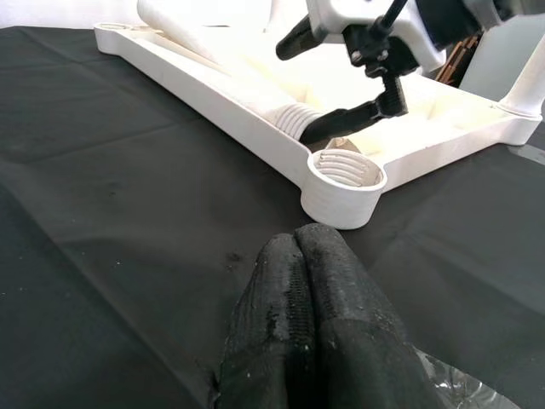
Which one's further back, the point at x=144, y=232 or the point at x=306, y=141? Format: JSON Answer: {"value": "point at x=306, y=141"}
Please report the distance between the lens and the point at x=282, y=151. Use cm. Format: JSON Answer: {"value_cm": 26.9}
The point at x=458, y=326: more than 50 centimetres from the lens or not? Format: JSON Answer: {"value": false}
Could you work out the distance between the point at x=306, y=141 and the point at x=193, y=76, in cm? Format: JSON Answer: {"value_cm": 13.7}
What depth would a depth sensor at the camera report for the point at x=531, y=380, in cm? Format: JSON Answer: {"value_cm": 17.7}
